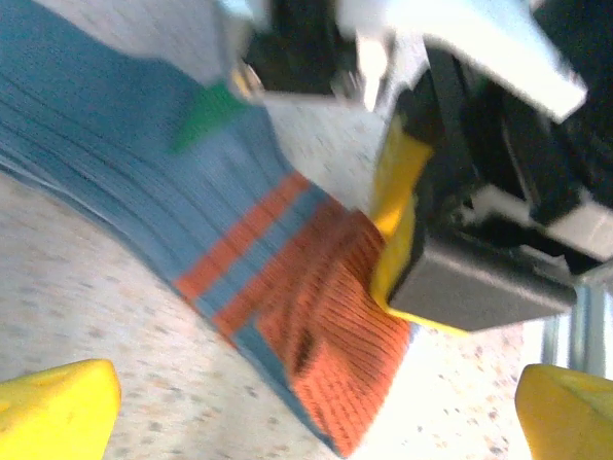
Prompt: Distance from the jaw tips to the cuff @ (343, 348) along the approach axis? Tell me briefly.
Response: Close to 4.3 centimetres.

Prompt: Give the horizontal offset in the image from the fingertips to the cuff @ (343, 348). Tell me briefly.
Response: It's 1.0 centimetres right.

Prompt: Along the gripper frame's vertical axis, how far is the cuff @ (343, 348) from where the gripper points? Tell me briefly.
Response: Move the gripper 2.8 centimetres down.

